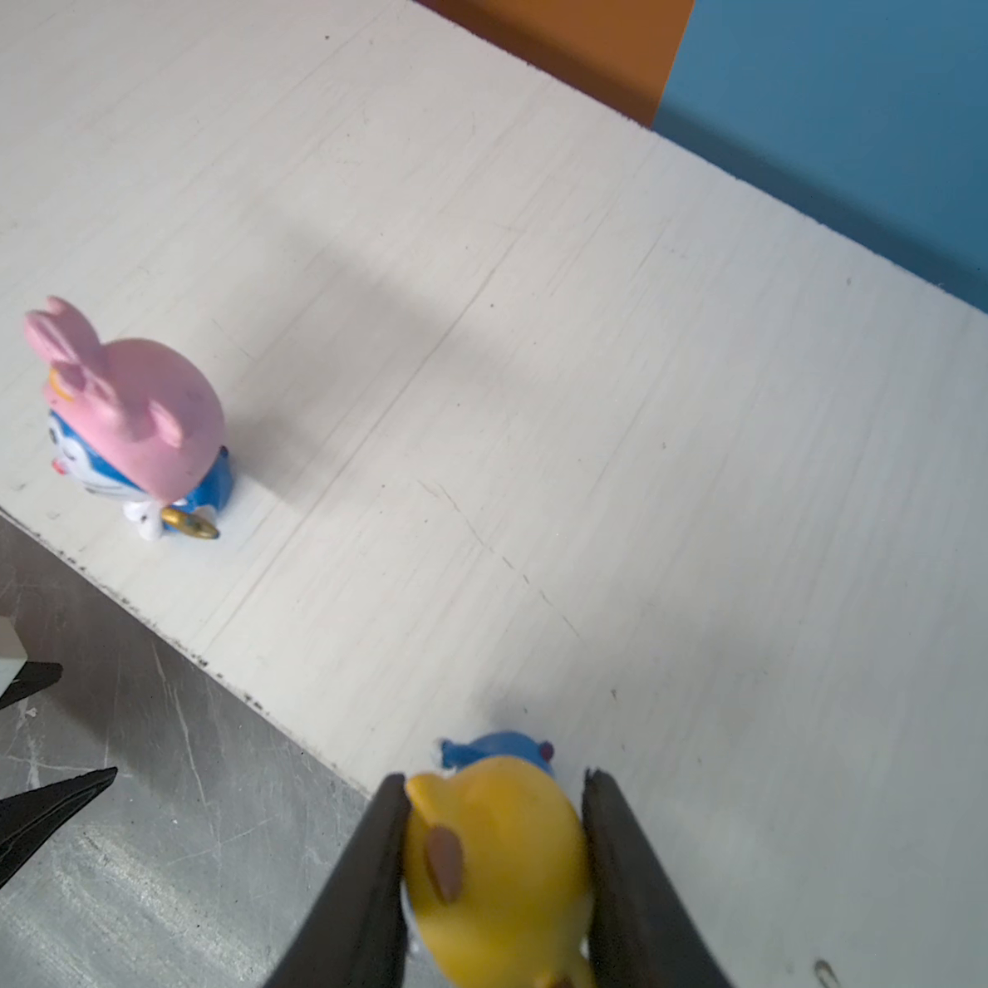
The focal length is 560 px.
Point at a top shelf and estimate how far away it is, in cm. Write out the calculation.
Pixel: (754, 434)
Edges: (358, 787), (700, 160)
Size in pixels = √((700 − 358)² + (787 − 160)²) = 714 px
Real size ≈ 19.6 cm
Depth = focal length × real size ÷ size in pixels = 560 × 19.6 ÷ 714 = 15.4 cm
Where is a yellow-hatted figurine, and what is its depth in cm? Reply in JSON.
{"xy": [496, 873], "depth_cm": 7.4}
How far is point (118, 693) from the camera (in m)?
0.432
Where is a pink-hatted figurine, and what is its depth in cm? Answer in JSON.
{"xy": [134, 425], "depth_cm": 9.1}
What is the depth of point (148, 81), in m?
0.175
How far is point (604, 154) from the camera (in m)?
0.181
